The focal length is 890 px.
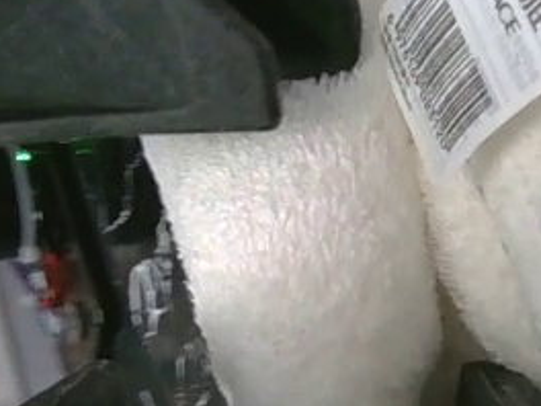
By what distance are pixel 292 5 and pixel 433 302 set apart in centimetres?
5.2

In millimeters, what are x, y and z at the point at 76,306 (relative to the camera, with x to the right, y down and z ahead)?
(-86, 47, 406)

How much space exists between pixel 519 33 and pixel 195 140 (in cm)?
5.5

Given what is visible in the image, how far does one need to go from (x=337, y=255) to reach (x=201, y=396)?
167 millimetres

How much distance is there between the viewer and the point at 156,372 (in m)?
0.336

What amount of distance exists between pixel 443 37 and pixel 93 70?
0.050 meters

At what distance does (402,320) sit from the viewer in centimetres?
13.8

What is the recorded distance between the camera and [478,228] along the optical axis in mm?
130

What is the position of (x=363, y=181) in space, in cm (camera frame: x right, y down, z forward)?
(1.5, -0.3, 13.9)

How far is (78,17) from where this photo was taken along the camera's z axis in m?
0.130

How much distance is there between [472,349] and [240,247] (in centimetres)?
4.1

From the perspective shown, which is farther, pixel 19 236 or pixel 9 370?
pixel 9 370

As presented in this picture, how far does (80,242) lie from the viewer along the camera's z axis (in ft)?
1.304

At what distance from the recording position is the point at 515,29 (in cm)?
11.3

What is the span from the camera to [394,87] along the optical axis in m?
0.143

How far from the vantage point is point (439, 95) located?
12.6cm

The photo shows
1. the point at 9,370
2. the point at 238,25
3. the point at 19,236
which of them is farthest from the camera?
the point at 9,370

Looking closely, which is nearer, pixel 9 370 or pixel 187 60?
pixel 187 60

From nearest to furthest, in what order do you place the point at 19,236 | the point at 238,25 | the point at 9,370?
the point at 238,25
the point at 19,236
the point at 9,370

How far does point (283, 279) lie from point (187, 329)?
0.165m

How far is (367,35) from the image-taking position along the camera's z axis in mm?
147

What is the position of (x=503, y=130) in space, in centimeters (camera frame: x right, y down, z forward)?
(3.2, -1.0, 12.0)
